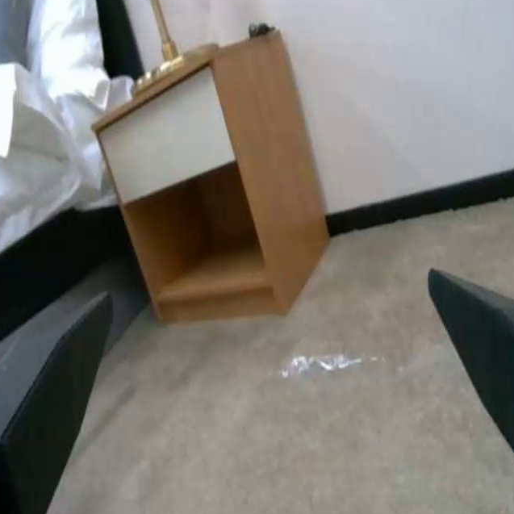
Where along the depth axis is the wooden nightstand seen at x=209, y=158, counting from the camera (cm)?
About 82.1 cm.

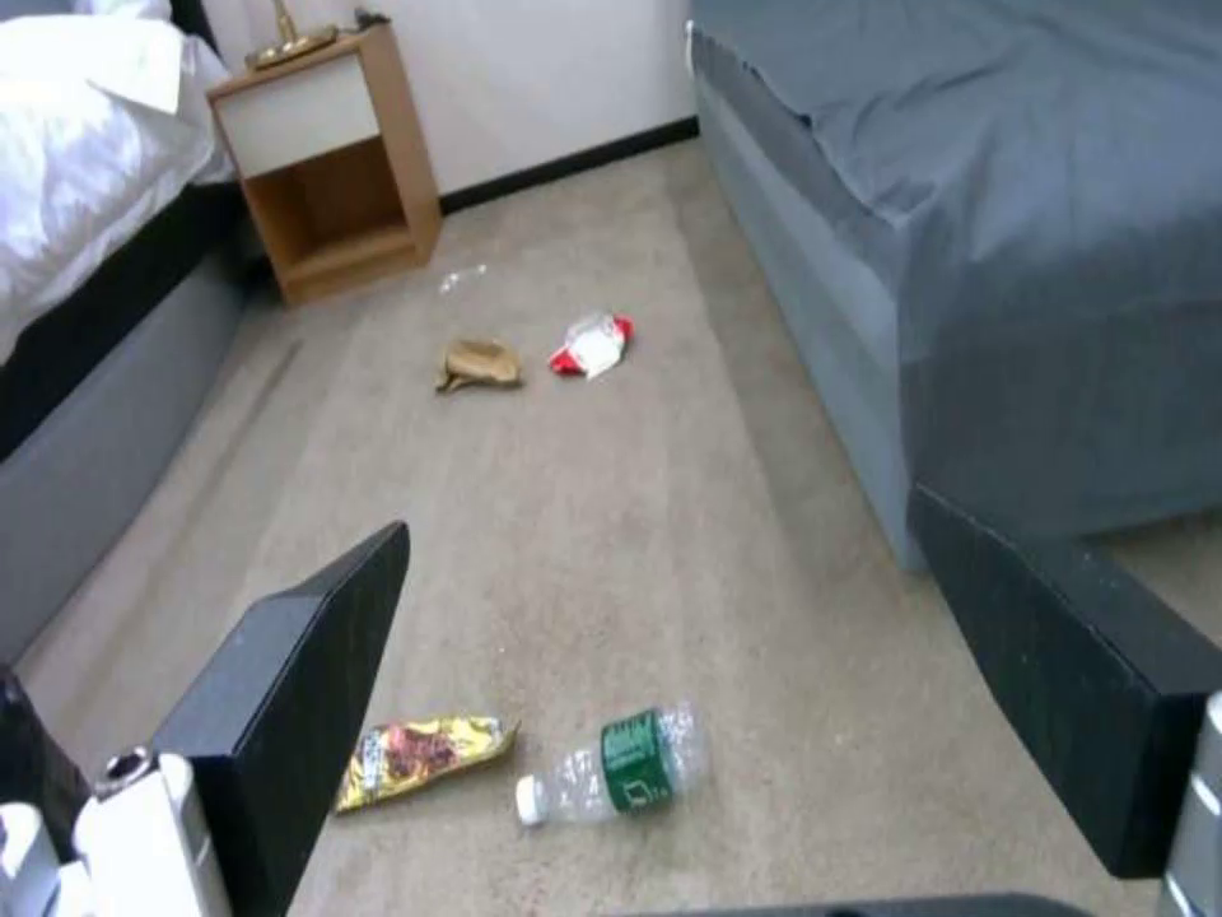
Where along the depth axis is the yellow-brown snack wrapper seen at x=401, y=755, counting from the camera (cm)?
About 66.4 cm.

